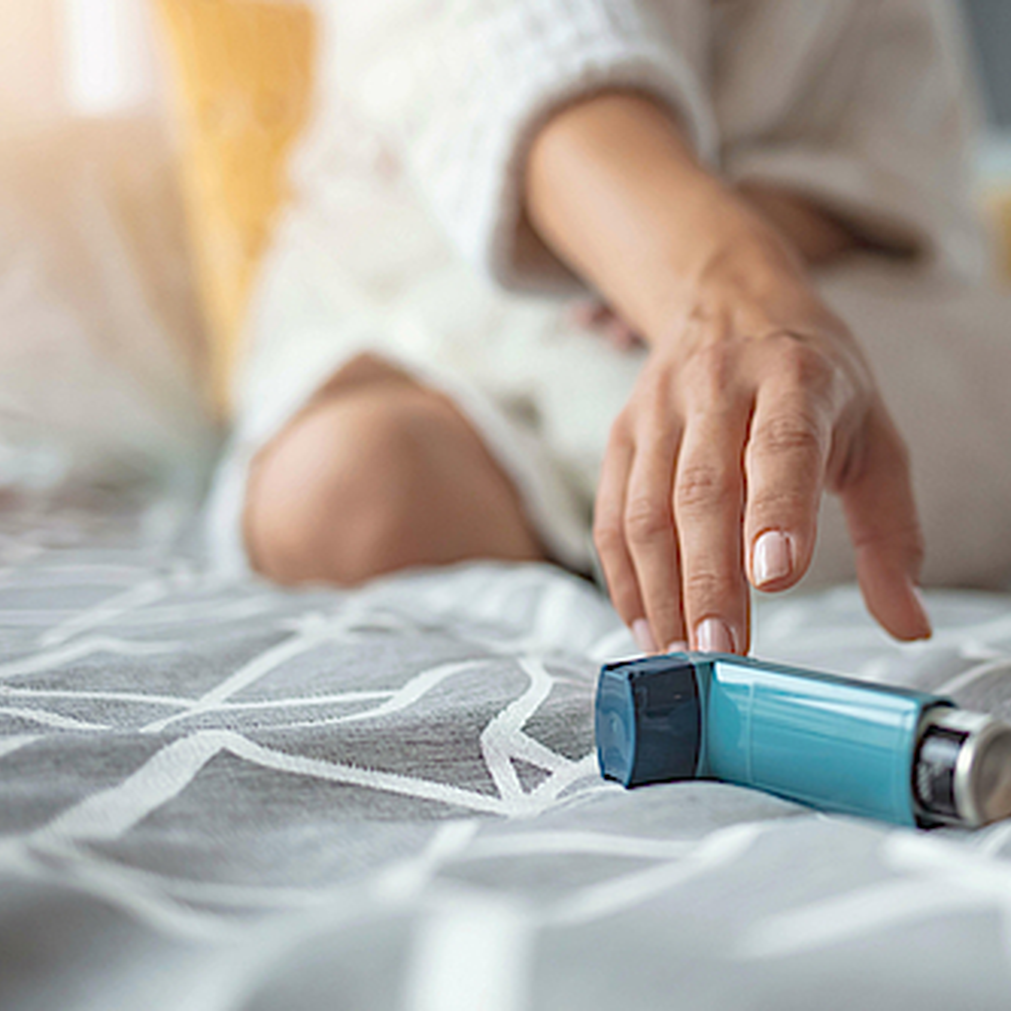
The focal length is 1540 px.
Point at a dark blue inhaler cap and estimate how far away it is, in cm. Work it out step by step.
Pixel: (648, 721)
Edge pixels: (642, 784), (654, 657)
Size in the image = √((654 - 642)² + (784 - 657)²) = 128 px
Actual size ≈ 2.9 cm
Depth = focal length × actual size / size in the image = 1540 × 2.9 / 128 = 34.9 cm
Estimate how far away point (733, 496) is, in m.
0.39
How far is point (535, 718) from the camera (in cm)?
38.3
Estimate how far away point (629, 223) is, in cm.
50.2
